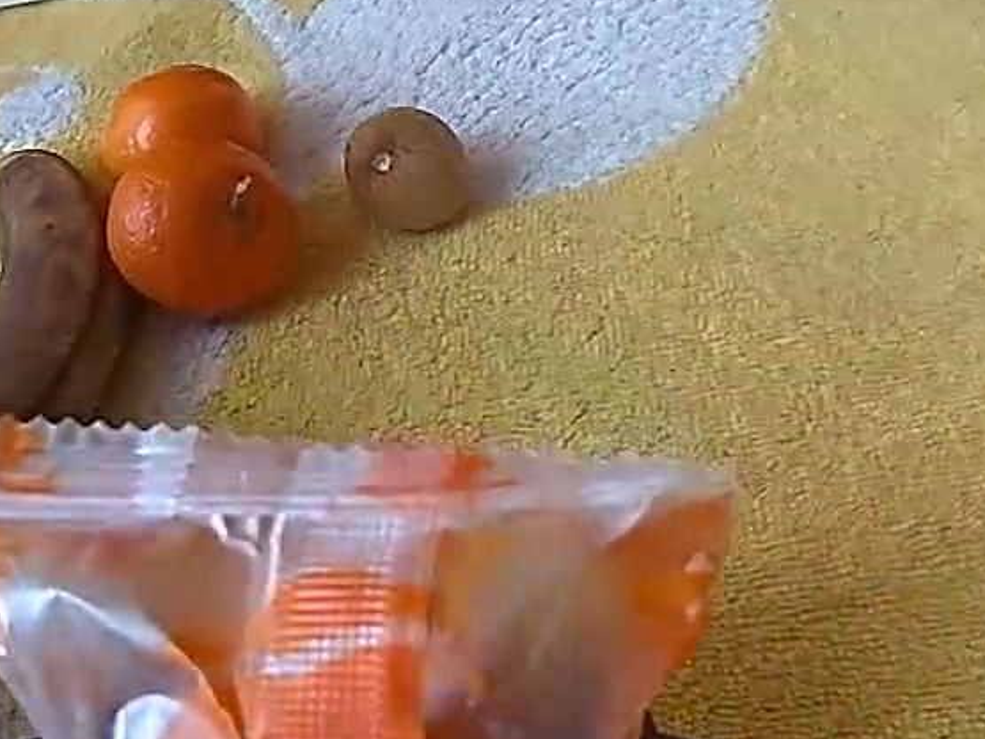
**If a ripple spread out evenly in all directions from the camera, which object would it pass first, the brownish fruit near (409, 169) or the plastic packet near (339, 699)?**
the plastic packet

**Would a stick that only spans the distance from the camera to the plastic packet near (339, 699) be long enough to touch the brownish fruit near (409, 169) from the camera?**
no

